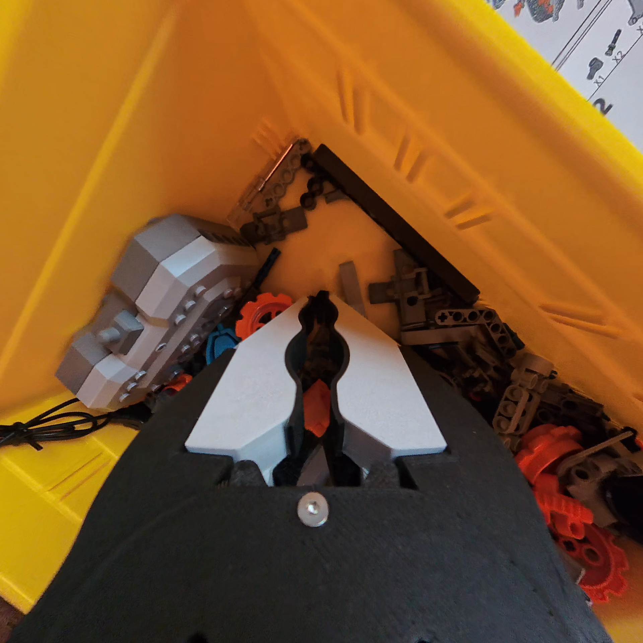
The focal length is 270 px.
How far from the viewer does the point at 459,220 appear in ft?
0.286

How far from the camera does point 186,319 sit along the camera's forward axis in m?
0.119

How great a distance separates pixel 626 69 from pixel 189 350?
0.756 ft

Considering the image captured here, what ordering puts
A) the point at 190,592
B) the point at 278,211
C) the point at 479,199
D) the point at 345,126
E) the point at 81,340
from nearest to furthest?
the point at 190,592 < the point at 479,199 < the point at 345,126 < the point at 81,340 < the point at 278,211

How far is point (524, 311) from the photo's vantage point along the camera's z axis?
4.20 inches

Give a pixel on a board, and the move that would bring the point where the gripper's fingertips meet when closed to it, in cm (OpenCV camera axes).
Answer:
(598, 59), offset (11.7, -9.6, -3.9)

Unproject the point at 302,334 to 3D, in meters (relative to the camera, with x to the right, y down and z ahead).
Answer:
(-0.007, 0.005, 0.103)

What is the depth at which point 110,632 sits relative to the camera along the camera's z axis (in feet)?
0.124

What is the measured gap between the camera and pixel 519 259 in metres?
0.080

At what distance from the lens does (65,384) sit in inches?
4.65

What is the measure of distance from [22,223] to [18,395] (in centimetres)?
9.5

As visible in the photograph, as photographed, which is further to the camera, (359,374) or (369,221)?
(369,221)

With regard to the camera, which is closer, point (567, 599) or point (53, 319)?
point (567, 599)

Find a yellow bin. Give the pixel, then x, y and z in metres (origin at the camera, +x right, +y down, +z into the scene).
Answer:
[181, 115], at (-0.046, -0.067, 0.088)

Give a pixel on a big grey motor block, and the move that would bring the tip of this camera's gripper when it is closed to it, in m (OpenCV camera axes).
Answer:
[156, 306], offset (-0.061, 0.009, -0.052)

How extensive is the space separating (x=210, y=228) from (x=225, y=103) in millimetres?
45

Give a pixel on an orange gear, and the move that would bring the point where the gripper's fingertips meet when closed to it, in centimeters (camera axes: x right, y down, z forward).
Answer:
(260, 314), offset (-3.1, 1.1, -1.3)

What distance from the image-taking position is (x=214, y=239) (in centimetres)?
11.0

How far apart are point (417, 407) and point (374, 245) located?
0.309 ft

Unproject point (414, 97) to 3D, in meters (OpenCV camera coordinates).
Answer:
(0.020, -0.049, 0.059)

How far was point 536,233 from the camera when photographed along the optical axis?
0.066 m
